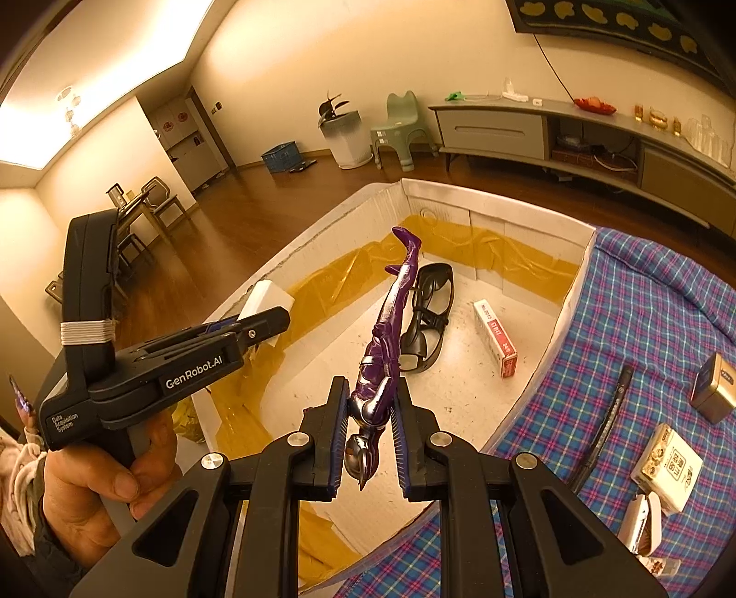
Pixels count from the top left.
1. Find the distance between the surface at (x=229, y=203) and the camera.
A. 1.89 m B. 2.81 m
B
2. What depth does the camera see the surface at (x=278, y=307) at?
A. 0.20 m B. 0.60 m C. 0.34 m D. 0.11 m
A
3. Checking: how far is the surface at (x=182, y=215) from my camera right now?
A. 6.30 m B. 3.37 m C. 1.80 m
B
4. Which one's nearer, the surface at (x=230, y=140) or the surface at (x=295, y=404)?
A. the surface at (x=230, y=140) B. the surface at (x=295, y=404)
B
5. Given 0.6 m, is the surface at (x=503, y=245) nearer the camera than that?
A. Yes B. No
A
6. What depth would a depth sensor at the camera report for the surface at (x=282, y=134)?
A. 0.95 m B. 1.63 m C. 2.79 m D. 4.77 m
C
